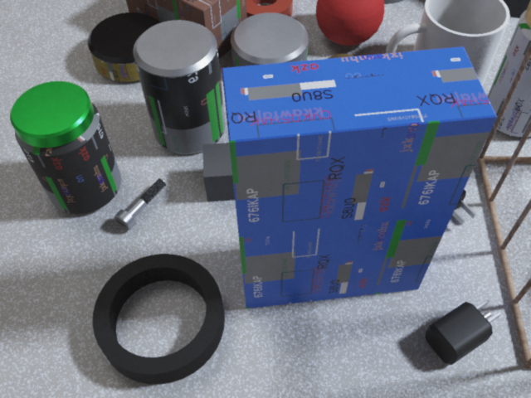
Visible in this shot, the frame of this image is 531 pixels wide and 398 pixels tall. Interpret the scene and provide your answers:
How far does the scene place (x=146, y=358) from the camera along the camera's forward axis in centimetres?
42.4

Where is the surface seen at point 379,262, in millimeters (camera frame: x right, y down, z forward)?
(86, 48, 432)

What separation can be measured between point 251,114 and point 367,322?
9.06 inches

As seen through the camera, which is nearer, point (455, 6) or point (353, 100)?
point (353, 100)

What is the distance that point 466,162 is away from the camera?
1.114 ft

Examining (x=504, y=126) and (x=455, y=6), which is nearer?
(x=504, y=126)

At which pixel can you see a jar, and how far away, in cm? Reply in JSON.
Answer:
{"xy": [66, 146], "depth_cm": 45.6}

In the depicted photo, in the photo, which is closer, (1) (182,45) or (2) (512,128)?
(1) (182,45)

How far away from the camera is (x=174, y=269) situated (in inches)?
18.50

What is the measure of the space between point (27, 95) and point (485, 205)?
41.4 cm

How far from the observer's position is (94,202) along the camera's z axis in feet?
1.694

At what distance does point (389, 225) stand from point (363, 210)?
0.102ft

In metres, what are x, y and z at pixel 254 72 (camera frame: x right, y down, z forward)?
(-0.007, -0.073, 0.331)

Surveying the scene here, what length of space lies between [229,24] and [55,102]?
0.244 metres

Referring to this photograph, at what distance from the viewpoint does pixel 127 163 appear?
564 mm

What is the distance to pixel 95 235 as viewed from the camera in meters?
0.516

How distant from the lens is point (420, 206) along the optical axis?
373 mm

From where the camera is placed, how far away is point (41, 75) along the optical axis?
0.639m
